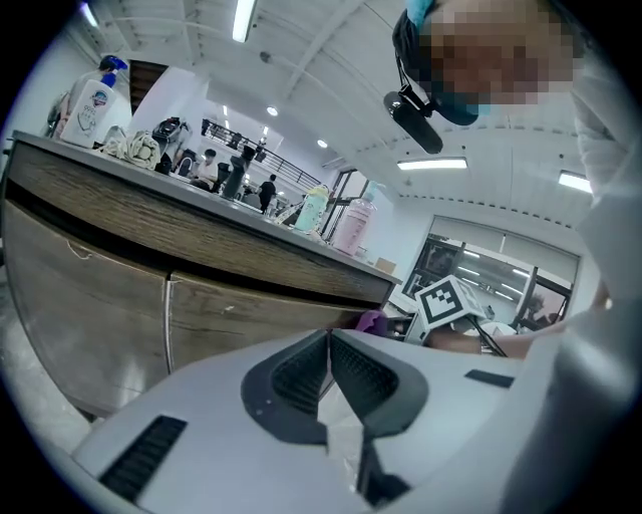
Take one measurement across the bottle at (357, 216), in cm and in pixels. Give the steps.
Real size ≈ 5.9 cm
Edge pixels: (345, 210), (368, 221)
Size in pixels = √((368 − 345)² + (221 − 210)²) = 25 px
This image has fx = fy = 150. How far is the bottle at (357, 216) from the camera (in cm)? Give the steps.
Depth = focal length × real size / size in pixels = 150 × 5.9 / 25 = 35.4 cm
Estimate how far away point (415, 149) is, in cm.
202.7
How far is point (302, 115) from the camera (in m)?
2.226
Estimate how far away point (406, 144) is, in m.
2.030
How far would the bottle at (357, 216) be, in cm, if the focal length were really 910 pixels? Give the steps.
Depth = focal length × real size / size in pixels = 910 × 5.9 / 25 = 214.8 cm
